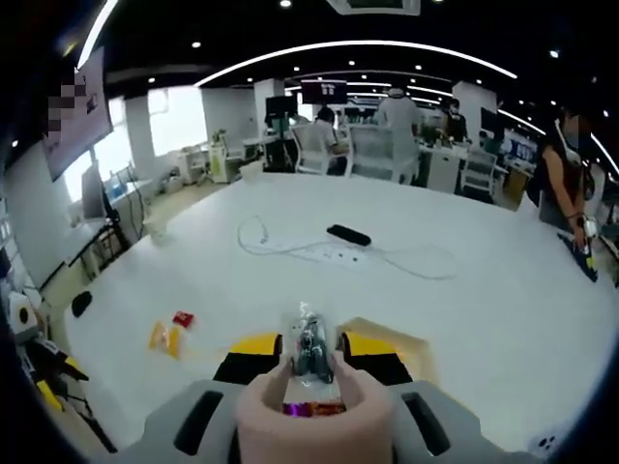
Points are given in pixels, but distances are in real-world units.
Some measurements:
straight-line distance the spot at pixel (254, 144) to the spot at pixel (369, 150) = 2.50 m
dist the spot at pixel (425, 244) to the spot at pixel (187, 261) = 0.61 m
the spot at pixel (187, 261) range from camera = 0.45 m
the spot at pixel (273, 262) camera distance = 0.44 m
